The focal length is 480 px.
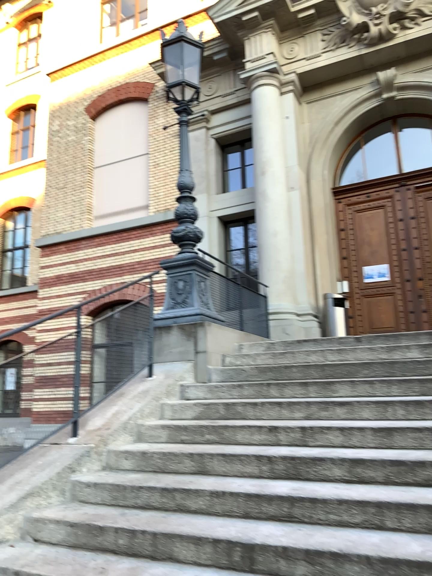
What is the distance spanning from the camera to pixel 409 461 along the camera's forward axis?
8.44 ft

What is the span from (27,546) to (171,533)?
79 centimetres

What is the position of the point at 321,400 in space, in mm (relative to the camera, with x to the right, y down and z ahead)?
(783, 871, 3518)

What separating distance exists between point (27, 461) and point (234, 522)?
1509mm

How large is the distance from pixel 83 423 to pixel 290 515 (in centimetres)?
182

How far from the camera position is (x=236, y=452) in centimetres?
306

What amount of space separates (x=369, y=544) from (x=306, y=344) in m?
2.95

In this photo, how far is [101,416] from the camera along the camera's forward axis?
3721 mm

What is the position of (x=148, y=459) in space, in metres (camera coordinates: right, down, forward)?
(-0.45, 1.19, 3.22)

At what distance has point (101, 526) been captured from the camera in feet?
8.30

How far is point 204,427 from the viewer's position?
11.3 ft

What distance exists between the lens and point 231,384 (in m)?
4.14

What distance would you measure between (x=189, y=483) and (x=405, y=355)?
7.22ft

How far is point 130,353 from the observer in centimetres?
412

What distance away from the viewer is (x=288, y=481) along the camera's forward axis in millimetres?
2730

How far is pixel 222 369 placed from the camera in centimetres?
455

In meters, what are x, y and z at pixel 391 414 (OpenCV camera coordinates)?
(1.17, 0.88, 3.17)
